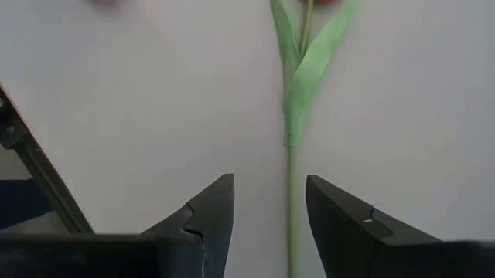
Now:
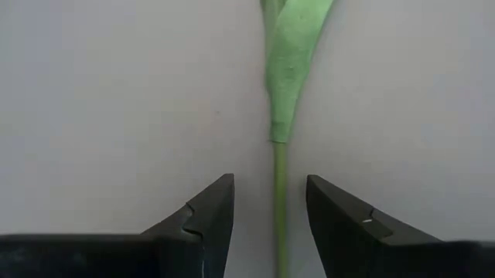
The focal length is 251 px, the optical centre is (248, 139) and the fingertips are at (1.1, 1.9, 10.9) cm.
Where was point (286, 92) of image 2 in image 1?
[299, 114]
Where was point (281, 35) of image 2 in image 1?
[298, 79]
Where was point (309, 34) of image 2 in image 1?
[316, 78]
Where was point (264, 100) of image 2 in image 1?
[281, 116]
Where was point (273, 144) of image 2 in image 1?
[287, 148]
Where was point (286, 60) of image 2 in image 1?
[300, 95]
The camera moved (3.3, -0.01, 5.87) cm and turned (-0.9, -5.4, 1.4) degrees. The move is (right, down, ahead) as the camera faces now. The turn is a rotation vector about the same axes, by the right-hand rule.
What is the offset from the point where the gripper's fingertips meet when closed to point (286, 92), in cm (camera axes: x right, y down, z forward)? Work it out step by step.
Match in image 1: (299, 114)
Lens distortion: small
Corrected for the turn = (299, 114) rotated by (0.9, 5.4, -1.4) degrees = (324, 108)
Shift in x = 324 - 286 = 38 px
Pixels from centre = 324 - 248 = 76 px
Depth = (focal length * move right - pixels from centre * move ahead) / shift = (251 * 3.3 - 76 * 5.87) / 38 = (828.3 - 446.12) / 38 = 382.18 / 38 = 10.1 cm
Right of the camera = (x - centre x) * depth / focal length = (286 - 248) * 10.1 / 251 = 1.5 cm
Down from the camera = (y - centre y) * depth / focal length = (92 - 139) * 10.1 / 251 = -1.9 cm
Offset = (right, down, depth) - fingertips = (1.5, -1.9, 10.1) - (1.1, 1.9, 10.9) = (0.4, -3.8, -0.8) cm
If I closed now, would that point be between the fingertips? no
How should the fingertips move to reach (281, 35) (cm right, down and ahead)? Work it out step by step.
Match in image 1: (298, 79)
Lens distortion: small
Corrected for the turn = (298, 79) rotated by (0.9, 5.4, -1.4) degrees = (322, 72)
Shift in x = 322 - 281 = 41 px
Pixels from centre = 322 - 248 = 74 px
Depth = (focal length * move right - pixels from centre * move ahead) / shift = (251 * 3.3 - 74 * 5.87) / 41 = (828.3 - 434.38) / 41 = 393.92 / 41 = 9.6 cm
Right of the camera = (x - centre x) * depth / focal length = (281 - 248) * 9.6 / 251 = 1.3 cm
Down from the camera = (y - centre y) * depth / focal length = (35 - 139) * 9.6 / 251 = -4.0 cm
Offset = (right, down, depth) - fingertips = (1.3, -4.0, 9.6) - (1.1, 1.9, 10.9) = (0.2, -5.9, -1.3) cm
If I closed now, would that point be between the fingertips? no
